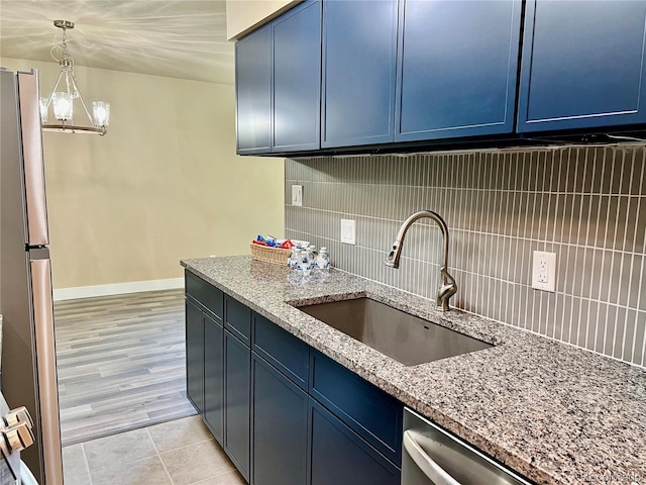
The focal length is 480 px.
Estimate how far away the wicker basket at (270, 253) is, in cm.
274.2
